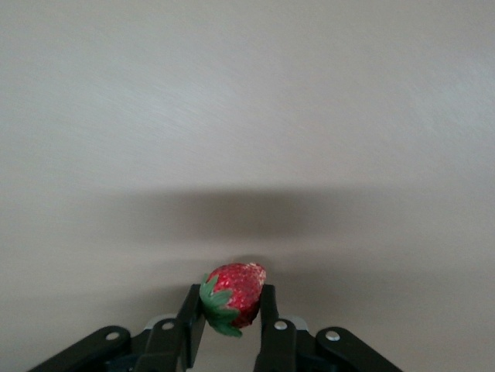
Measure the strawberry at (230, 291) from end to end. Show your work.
True size ≈ 3.2 cm
Endpoints: (222, 332), (237, 263)
Size in pixels = sqrt((237 - 222)^2 + (332 - 263)^2) = 71 px
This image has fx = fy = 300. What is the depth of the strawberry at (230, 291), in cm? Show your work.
Depth = focal length * true size / size in pixels = 300 * 3.2 / 71 = 13.5 cm
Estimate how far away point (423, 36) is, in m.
0.180
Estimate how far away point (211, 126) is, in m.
0.172
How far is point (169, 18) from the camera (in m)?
0.164
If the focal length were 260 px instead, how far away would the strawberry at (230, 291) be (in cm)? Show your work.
Depth = focal length * true size / size in pixels = 260 * 3.2 / 71 = 11.7 cm
